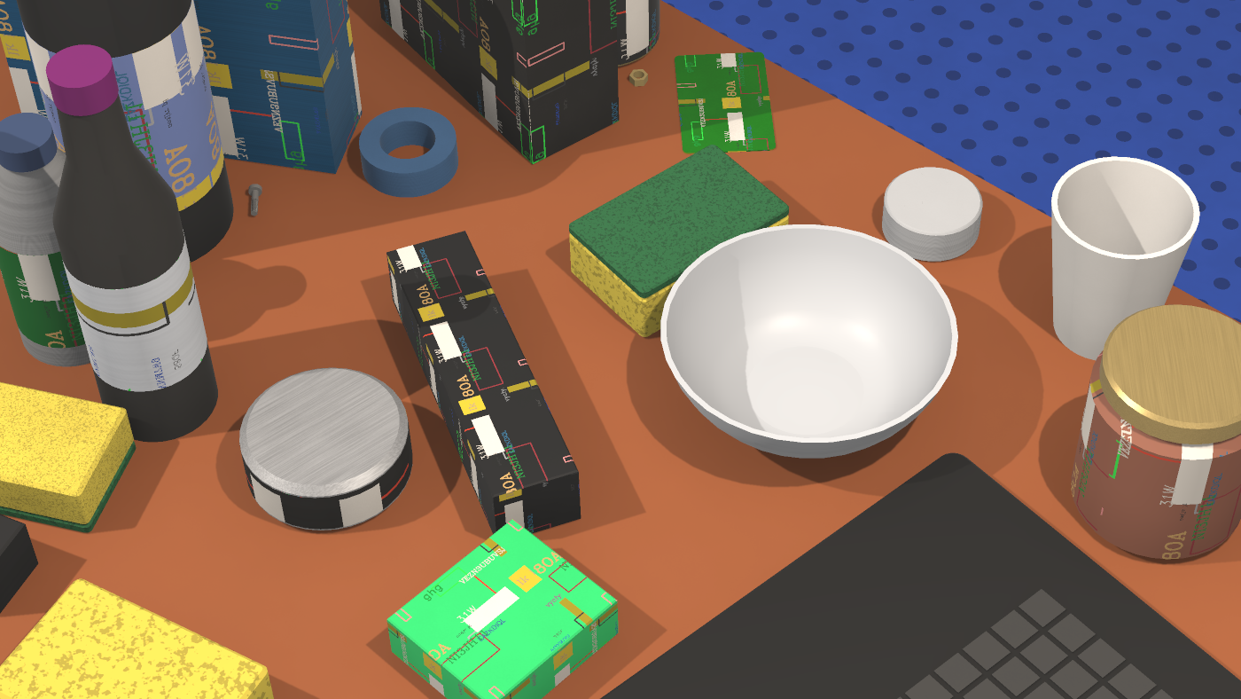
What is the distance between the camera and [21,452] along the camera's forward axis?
1.19 m

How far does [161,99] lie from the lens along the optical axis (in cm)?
123.2

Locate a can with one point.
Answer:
[326,448]

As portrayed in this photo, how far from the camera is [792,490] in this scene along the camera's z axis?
3.943 ft

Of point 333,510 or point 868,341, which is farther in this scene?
point 868,341

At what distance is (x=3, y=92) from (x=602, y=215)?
1.284 ft

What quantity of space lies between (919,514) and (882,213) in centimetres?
22.5

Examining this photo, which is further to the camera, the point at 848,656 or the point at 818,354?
the point at 818,354

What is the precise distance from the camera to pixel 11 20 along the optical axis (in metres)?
1.33

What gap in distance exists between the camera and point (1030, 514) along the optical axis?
1174 mm

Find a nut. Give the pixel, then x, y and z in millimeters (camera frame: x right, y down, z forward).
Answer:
[640, 80], at (12, -160, 1407)

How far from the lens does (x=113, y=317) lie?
116.1cm

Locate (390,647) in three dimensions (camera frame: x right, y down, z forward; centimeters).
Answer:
(-11.1, 14.4, 114.2)

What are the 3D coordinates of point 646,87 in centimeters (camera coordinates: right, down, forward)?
(1.6, -15.6, 141.0)

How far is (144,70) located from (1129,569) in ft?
1.82

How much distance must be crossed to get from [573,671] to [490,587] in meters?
0.06

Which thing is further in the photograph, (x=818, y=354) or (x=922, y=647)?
(x=818, y=354)

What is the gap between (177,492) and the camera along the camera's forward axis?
120.9cm

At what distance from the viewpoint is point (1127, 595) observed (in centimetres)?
114.0
